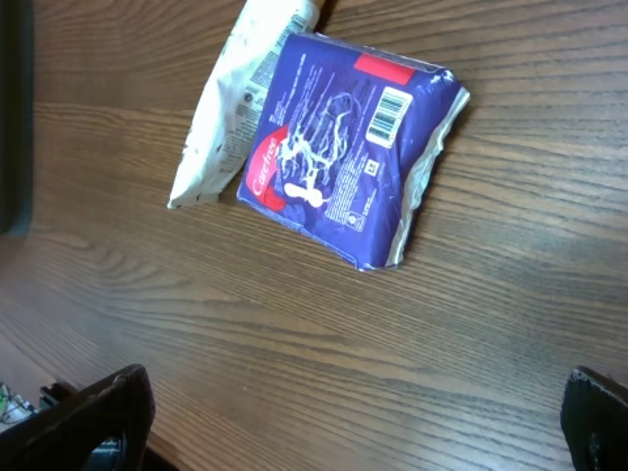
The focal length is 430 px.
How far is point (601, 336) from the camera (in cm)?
24.7
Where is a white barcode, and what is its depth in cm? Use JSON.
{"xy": [394, 102], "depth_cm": 24.5}
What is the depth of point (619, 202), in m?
0.24
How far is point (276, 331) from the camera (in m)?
0.37
